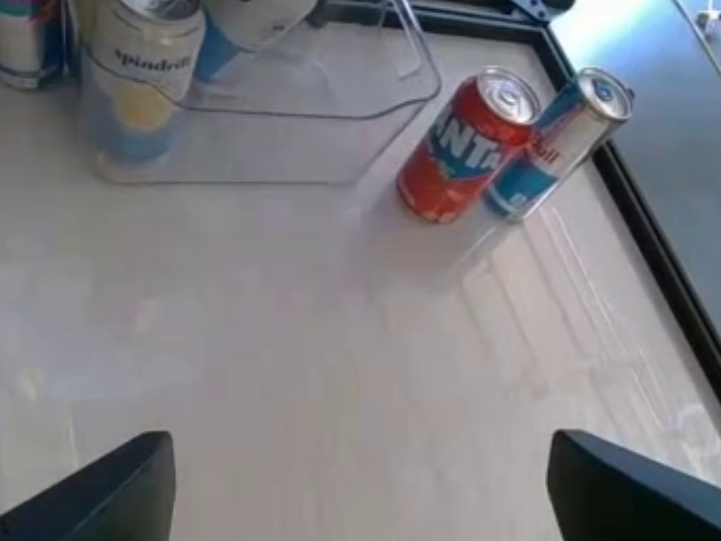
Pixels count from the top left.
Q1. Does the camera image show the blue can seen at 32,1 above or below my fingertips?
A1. In the camera image, the blue can seen at 32,1 is above the fingertips.

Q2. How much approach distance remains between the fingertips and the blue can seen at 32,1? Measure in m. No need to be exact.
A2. The approach-axis offset between the TCP and the blue can seen at 32,1 is 0.39 m.

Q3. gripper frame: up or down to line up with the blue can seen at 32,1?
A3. For pointing at the blue can seen at 32,1, the required vertical shift in gripper coordinates is up.

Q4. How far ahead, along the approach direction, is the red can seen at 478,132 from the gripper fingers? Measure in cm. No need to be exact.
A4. Counting only the direction the gripper points, the red can seen at 478,132 is ahead of the jaw tips by 43 cm.

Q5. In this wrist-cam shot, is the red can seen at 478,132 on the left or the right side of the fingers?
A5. With respect to the fingers, the red can seen at 478,132 is located on the right.

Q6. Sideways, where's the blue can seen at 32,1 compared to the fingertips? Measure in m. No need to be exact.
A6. The lateral offset of the blue can seen at 32,1 from the gripper fingertips is 0.19 m left.

